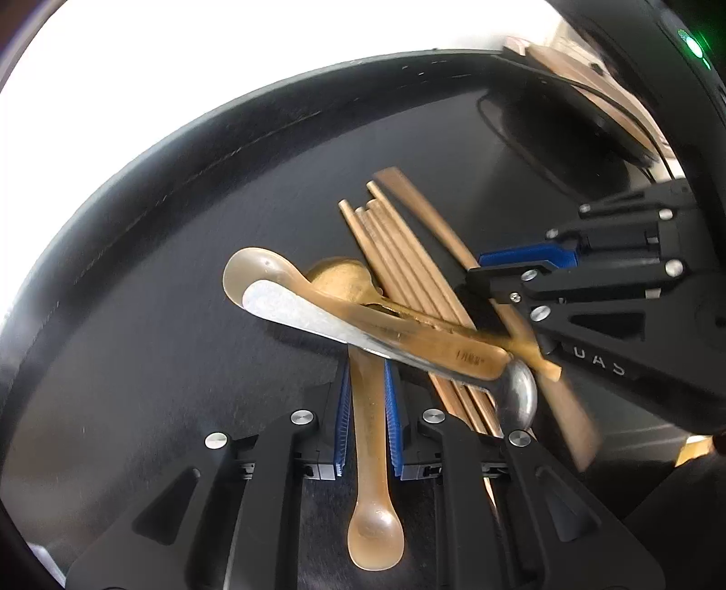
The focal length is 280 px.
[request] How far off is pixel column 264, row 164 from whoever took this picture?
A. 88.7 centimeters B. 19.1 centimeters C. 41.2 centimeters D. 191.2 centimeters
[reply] B
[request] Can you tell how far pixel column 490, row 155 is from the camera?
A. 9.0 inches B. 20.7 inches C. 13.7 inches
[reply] A
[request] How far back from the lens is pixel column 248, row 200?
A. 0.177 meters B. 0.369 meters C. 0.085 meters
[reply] A
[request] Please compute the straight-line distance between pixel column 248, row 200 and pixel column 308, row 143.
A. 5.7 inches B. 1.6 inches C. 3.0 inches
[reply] C
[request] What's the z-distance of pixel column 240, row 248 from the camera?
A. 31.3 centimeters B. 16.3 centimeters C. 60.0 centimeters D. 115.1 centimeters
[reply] B
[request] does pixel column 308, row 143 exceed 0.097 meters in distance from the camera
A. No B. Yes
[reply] B
